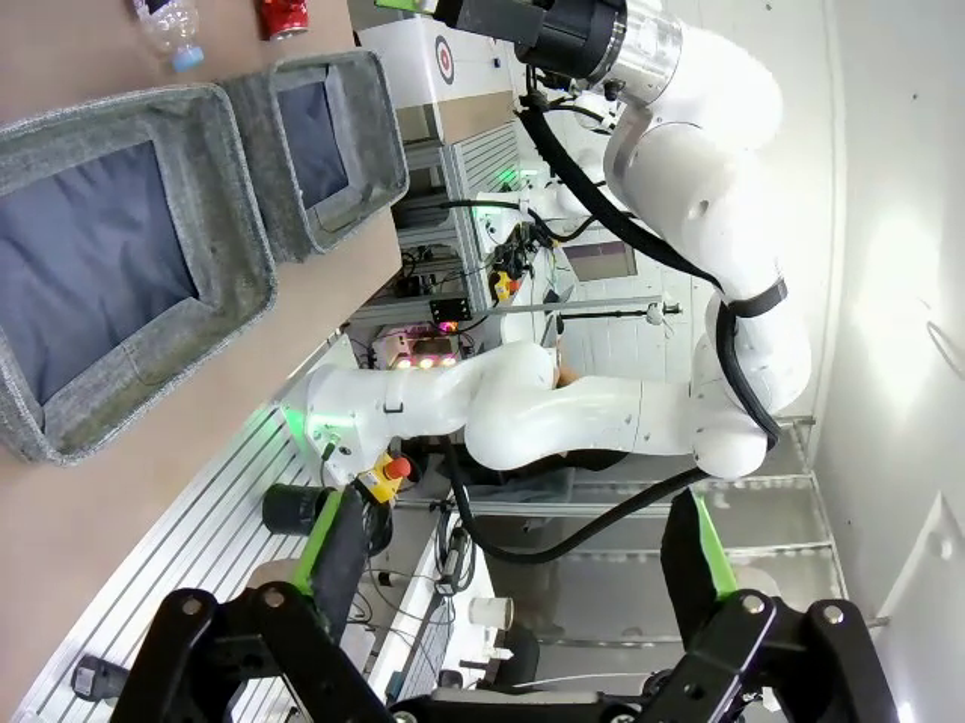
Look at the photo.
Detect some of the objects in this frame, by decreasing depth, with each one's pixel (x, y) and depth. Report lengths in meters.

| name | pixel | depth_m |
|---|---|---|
| red emergency stop button | [400, 467] | 1.011 |
| gray fabric storage bin | [321, 139] | 0.687 |
| gray fabric storage bin | [133, 244] | 0.401 |

